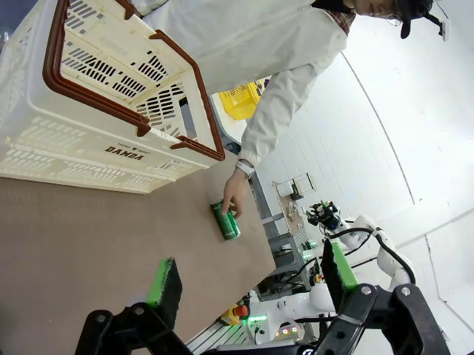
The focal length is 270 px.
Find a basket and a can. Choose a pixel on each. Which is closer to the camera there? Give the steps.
Basket: at (89, 140), depth ≈ 29.3 cm
Can: at (226, 220), depth ≈ 84.6 cm
Depths: 29.3 < 84.6
Closer: basket
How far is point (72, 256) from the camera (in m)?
0.348
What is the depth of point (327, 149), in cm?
423.9
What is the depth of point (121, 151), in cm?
35.1
